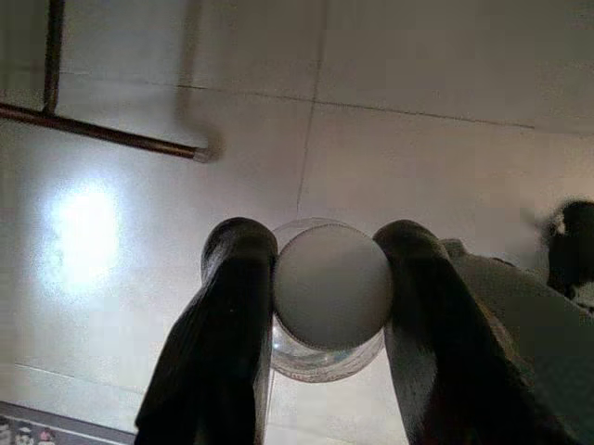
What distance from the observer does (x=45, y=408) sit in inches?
31.88

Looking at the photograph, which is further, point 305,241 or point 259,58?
point 259,58

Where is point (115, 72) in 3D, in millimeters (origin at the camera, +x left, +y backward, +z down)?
(336, -678, -271)

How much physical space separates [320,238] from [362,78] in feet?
1.92

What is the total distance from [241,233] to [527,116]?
631 millimetres

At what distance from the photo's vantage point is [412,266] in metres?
0.08

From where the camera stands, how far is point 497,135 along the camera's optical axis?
23.16 inches

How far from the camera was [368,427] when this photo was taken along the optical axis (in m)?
0.67

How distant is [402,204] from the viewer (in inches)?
24.48

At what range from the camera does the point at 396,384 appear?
0.280ft

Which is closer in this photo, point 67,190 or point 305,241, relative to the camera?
point 305,241

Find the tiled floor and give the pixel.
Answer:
[436, 66]

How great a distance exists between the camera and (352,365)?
0.10 meters

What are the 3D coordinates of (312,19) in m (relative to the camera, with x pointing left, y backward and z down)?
(-0.018, -0.617, -0.333)

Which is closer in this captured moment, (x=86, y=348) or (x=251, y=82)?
(x=251, y=82)

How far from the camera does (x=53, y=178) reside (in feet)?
2.41

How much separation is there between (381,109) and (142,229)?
481 mm

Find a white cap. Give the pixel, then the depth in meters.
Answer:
(332,295), 0.081 meters

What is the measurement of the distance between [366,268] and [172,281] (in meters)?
0.69
